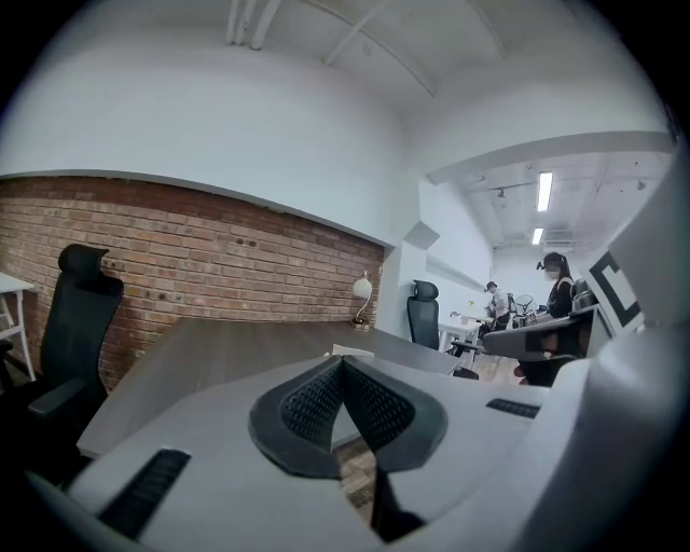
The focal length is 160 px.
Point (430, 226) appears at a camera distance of 1.216 meters.
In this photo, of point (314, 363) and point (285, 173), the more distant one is point (285, 173).
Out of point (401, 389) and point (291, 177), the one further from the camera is point (291, 177).
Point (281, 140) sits 0.740 meters from the camera.
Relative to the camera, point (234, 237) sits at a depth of 0.775 meters.
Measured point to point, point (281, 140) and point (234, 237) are 0.621 meters apart.
